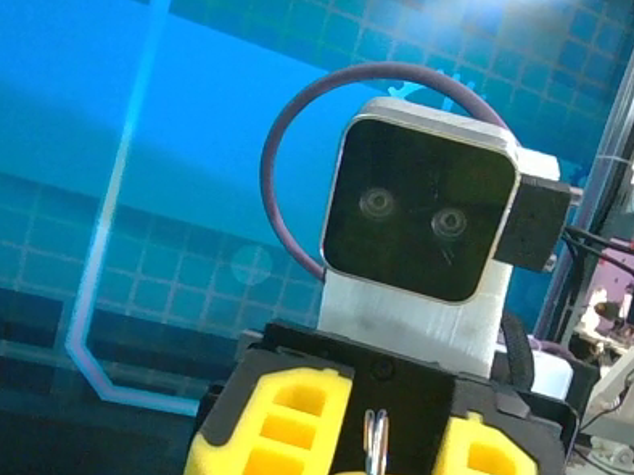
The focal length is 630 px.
depth at point 261,216: 66.7 centimetres
depth at point 190,90: 63.3 centimetres
depth at point 39,28: 59.8 centimetres
depth at point 150,111: 62.9 centimetres
depth at point 578,50: 70.7 centimetres
depth at point 370,404: 16.0 centimetres
point 390,453 distance from viewpoint: 15.9 centimetres
point-to-point distance point 190,90–point 39,28: 14.1 centimetres
